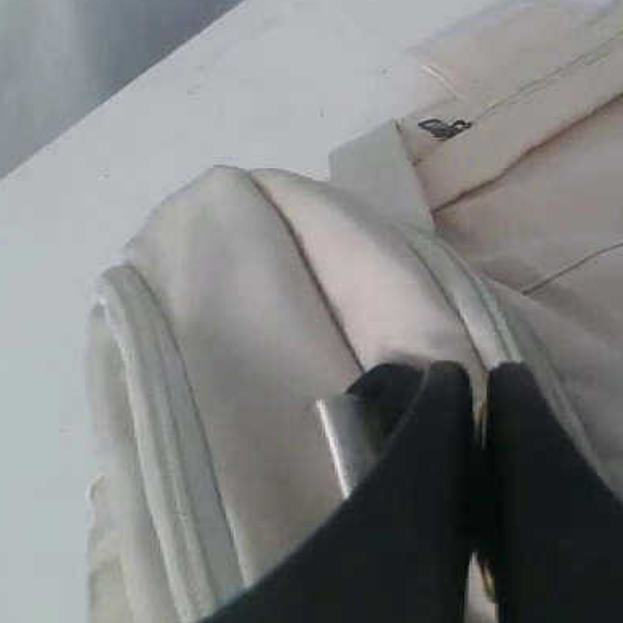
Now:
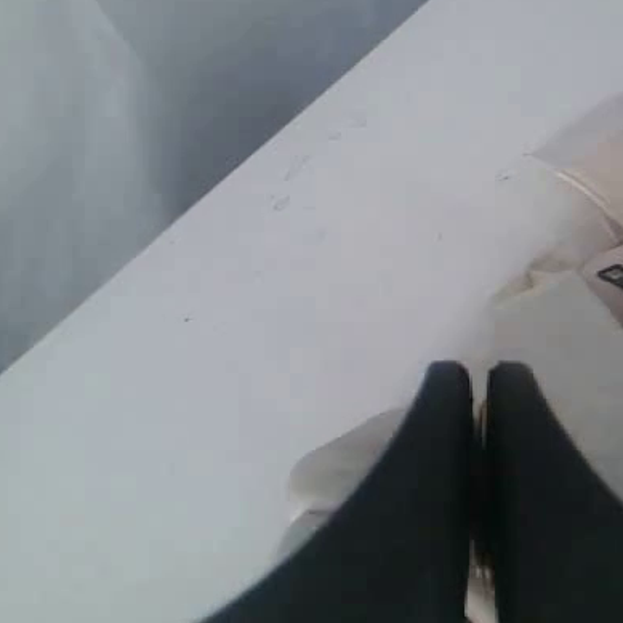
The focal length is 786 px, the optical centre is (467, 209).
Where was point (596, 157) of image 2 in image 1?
[453, 52]
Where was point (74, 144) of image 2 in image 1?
[24, 35]
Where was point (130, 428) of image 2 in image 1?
[62, 259]
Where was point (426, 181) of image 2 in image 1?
[317, 72]
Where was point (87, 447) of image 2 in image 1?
[27, 273]
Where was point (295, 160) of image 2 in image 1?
[212, 56]
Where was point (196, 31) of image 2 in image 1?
out of view
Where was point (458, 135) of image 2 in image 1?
[349, 37]
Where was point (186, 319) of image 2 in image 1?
[113, 179]
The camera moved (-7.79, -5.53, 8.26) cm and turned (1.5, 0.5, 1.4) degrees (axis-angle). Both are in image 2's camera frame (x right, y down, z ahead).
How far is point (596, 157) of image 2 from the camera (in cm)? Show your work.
Same point in image 1: (453, 52)
Lens distortion: small
With the camera's turn undone = (453, 52) rotated by (-1.5, -0.5, -1.4) degrees = (443, 74)
Shift in x = 443 - 596 = -153 px
Pixels from centre = 443 - 467 = -24 px
Depth = (focal length · move right - pixels from centre · move ahead) / shift = (786 · (-7.79) - (-24) · 8.26) / (-153) = (-6122.94 - (-198.24)) / (-153) = -5924.7 / (-153) = 38.7 cm
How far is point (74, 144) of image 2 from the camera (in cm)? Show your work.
Same point in image 1: (24, 35)
Lens distortion: too large to triangulate
Depth by eye ≈ 41.5 cm
